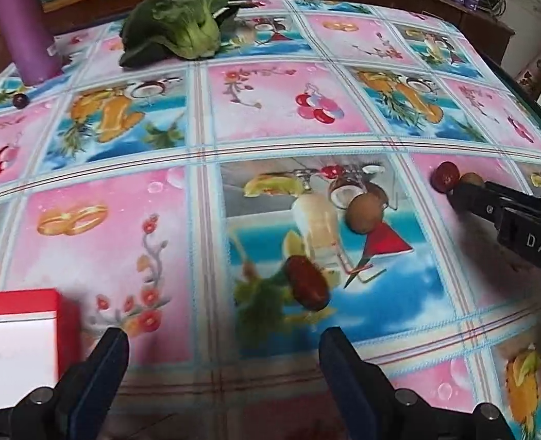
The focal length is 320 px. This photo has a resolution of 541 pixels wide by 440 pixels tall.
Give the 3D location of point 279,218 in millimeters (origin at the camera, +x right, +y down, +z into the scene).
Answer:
(5, -1, 184)

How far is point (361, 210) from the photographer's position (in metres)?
0.171

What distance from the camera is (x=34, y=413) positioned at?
50mm

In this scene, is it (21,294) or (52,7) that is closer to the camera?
(21,294)

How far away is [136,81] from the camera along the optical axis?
276 mm

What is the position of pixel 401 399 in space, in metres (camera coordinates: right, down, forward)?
(0.038, 0.047, 0.072)

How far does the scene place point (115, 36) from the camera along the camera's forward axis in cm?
36.1

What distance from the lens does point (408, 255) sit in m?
0.175

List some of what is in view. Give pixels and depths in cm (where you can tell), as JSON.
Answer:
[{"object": "leafy green cabbage", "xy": [174, 30], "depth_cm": 26.8}, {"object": "tall purple flask", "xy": [17, 10]}, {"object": "tabletop", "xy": [122, 241], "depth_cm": 16.8}]

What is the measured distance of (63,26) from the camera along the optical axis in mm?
807

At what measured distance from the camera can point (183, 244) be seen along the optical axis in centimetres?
16.9

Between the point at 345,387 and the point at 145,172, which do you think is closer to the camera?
the point at 345,387

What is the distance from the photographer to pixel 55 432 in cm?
5.1

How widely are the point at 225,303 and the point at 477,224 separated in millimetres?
184

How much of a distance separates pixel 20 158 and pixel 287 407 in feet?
0.917

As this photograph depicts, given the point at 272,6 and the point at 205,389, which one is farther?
the point at 272,6

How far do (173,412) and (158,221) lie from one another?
107 millimetres

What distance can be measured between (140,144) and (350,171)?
5.99 inches
